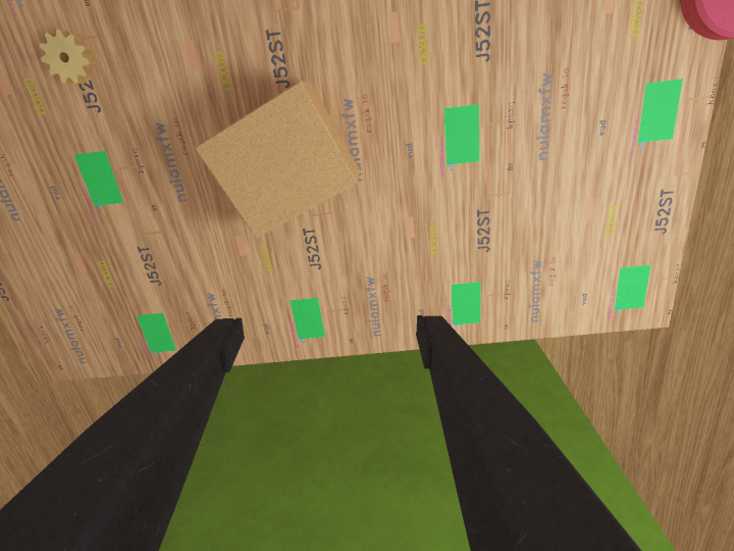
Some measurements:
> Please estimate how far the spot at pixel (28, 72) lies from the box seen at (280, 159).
252 millimetres
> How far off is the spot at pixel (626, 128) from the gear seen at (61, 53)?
503 millimetres
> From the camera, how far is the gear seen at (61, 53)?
350 millimetres
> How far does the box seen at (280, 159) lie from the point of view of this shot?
328 millimetres
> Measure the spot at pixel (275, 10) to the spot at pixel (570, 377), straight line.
1583 millimetres
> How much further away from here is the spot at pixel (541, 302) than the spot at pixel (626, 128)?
73 millimetres
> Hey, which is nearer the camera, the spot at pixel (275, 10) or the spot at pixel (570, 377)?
the spot at pixel (275, 10)
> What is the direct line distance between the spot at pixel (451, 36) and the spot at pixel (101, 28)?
299 millimetres
